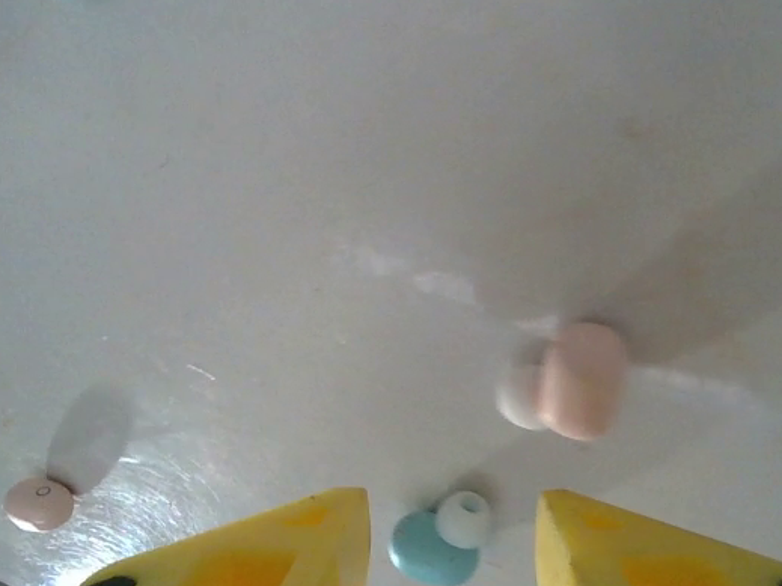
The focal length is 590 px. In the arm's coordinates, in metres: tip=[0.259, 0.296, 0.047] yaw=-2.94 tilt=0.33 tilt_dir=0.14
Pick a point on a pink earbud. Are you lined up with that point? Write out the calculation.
Pink earbud: at (567, 380)
Spot straight below the gripper: (504, 401)
Error right in the image ≈ 0.013 m
Error up in the image ≈ 0.013 m
Image right, in the arm's axes = (cos(yaw), sin(yaw)) = (cos(-2.94), sin(-2.94)) = (-0.980, -0.200)
Image up, in the arm's axes = (-sin(yaw), cos(yaw)) = (0.200, -0.980)
Move = error right × image right + error up × image up = 0.013 × (-0.980, -0.200) + 0.013 × (0.200, -0.980) = (-0.010, -0.015) m
Goal = tip + move = (0.259, 0.296) + (-0.010, -0.015) = (0.249, 0.281) m
Length of the move = √((-0.010)² + (-0.015)²) = 0.018 m
Lined up (within 0.02 m)? 0.018 < 0.02, so yes
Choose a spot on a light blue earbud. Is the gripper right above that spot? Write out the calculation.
Light blue earbud: at (431, 547)
Spot straight below the gripper: (504, 401)
Error right in the image ≈ -0.013 m
Error up in the image ≈ -0.038 m
Image right, in the arm's axes = (cos(yaw), sin(yaw)) = (cos(-2.94), sin(-2.94)) = (-0.980, -0.200)
Image up, in the arm's axes = (-sin(yaw), cos(yaw)) = (0.200, -0.980)
Move = error right × image right + error up × image up = -0.013 × (-0.980, -0.200) + (-0.038) × (0.200, -0.980) = (0.005, 0.040) m
Goal = tip + move = (0.259, 0.296) + (0.005, 0.040) = (0.264, 0.336) m
Length of the move = √(0.005² + 0.040²) = 0.040 m
Lined up (within 0.02 m)? 0.040 ≥ 0.02, so no
